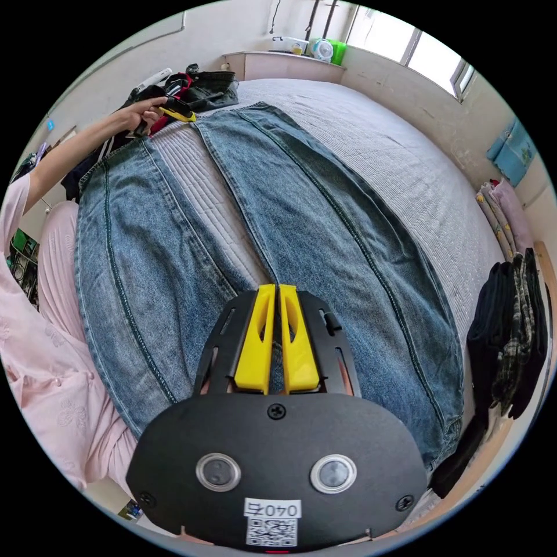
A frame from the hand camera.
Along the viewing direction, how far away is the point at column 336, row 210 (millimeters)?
237 mm
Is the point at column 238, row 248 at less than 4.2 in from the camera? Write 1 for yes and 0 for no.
0
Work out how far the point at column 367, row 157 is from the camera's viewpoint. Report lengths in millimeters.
338 mm
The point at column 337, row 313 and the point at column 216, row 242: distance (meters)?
0.169 m
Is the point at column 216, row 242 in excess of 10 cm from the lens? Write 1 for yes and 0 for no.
1
